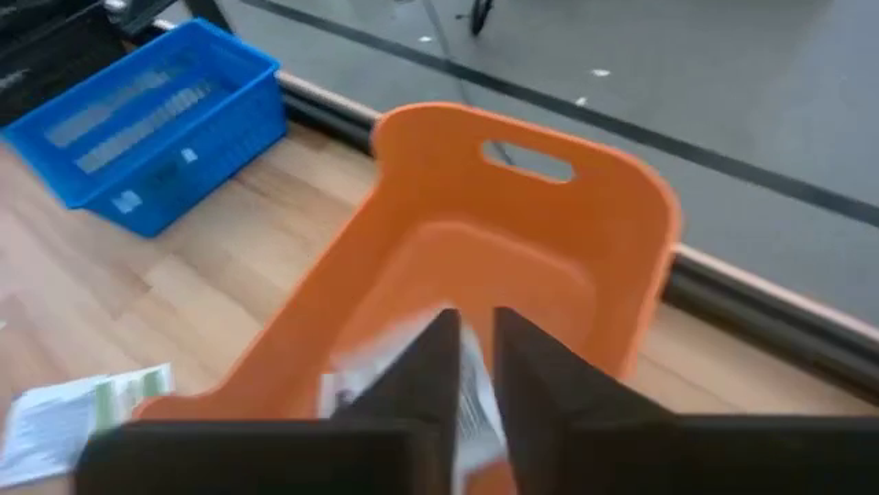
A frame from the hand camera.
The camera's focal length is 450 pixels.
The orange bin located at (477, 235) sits 15.7 cm from the gripper's fingertips.
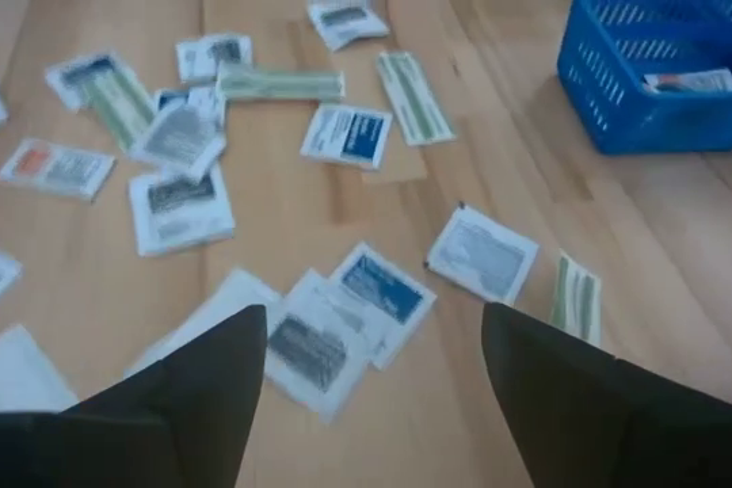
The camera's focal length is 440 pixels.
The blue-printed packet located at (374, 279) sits 12.1 cm from the gripper's fingertips.
